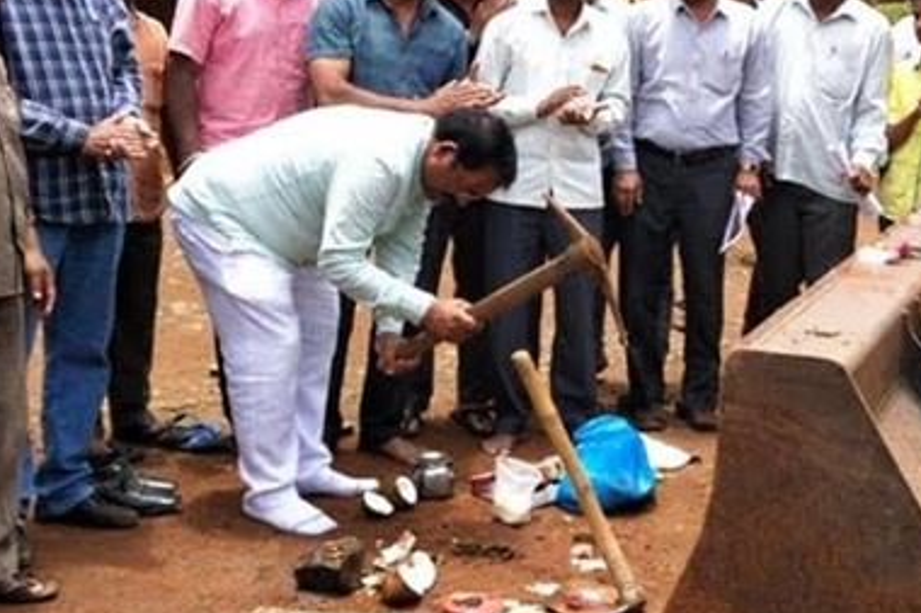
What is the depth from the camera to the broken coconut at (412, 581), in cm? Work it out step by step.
Edges: (381, 581), (437, 581)
Real size across the view ≈ 15.2 cm
Size in the image = 437 − 381 = 56 px
Focal length ≈ 1680 px
Distance = focal length × real size / size in the image = 1680 × 15.2 / 56 = 456.0 cm
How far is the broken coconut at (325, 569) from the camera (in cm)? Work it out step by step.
Edges: (294, 566), (365, 566)
Real size across the view ≈ 19.4 cm
Size in the image = 365 − 294 = 71 px
Distance = focal length × real size / size in the image = 1680 × 19.4 / 71 = 459.0 cm
